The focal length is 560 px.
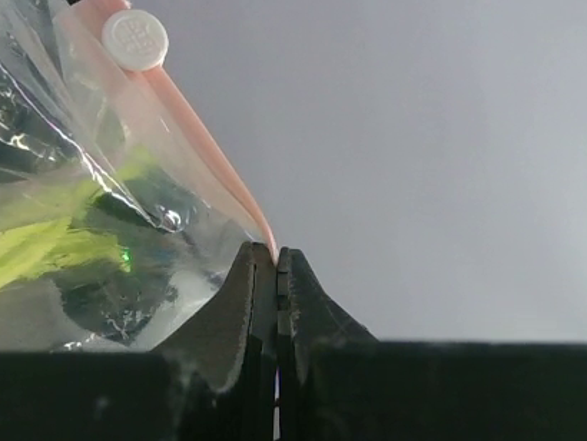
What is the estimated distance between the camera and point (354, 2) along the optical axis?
0.734m

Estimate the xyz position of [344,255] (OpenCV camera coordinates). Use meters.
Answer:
(0.074, 0.050, 0.831)

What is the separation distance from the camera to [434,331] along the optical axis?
868 mm

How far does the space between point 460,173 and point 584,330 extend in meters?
0.322

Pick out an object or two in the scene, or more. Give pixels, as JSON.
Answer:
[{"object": "white slider", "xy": [135, 42]}]

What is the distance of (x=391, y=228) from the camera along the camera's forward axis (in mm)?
820

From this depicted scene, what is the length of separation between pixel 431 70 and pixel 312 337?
734 millimetres

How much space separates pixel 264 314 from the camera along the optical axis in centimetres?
9.6

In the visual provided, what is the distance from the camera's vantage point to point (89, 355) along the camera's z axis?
3.4 centimetres

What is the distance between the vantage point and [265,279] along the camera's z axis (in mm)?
115

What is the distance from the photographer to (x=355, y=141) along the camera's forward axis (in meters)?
0.785

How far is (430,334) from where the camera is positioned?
2.853ft

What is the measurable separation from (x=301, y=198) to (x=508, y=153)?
0.986 ft

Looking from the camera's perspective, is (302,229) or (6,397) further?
(302,229)

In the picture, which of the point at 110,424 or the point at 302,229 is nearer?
the point at 110,424

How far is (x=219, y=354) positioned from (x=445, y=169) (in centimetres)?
76.1

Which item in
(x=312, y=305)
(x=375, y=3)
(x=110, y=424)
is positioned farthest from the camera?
(x=375, y=3)

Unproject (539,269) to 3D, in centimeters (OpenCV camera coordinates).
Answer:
(36.5, 7.3, 84.4)
